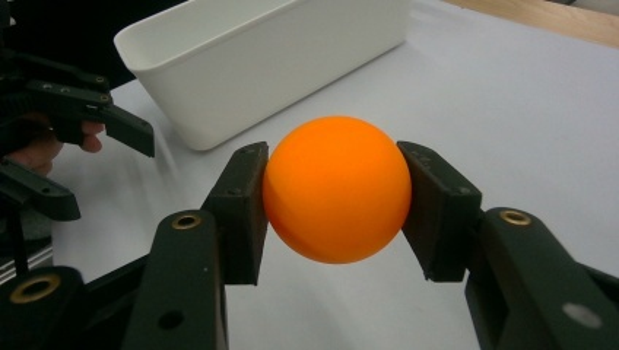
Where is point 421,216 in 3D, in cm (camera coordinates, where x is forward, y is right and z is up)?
(8.5, 3.0, -1.1)

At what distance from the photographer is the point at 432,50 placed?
1.115ft

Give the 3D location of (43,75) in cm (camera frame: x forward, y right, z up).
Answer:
(21.5, -18.2, 6.8)

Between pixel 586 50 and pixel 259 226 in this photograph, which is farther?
pixel 586 50

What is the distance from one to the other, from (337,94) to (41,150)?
25.1cm

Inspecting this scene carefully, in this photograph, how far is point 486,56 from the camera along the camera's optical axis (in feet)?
1.038

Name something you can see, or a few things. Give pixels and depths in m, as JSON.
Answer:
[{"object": "orange ball", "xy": [336, 188], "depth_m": 0.078}, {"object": "long white bin", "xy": [256, 50], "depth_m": 0.256}]

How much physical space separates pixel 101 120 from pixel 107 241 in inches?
3.91

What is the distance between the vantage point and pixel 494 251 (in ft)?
0.220

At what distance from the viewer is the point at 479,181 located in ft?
0.730

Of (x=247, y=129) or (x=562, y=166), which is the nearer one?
(x=562, y=166)

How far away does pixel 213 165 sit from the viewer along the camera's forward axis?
0.285 metres

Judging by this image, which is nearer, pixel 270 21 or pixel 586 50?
pixel 270 21

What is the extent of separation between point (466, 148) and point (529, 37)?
0.591ft

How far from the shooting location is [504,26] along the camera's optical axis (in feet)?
1.133

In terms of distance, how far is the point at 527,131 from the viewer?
0.243 metres

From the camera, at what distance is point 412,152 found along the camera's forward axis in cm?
9.7

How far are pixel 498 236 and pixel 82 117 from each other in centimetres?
24.9
